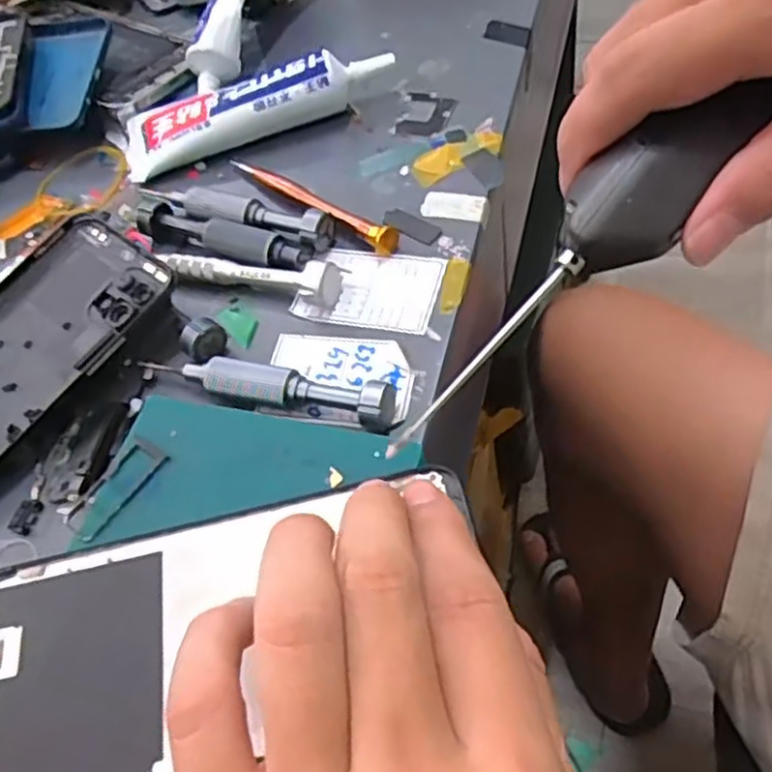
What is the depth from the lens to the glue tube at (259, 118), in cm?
37.3
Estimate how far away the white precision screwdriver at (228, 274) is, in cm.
31.3
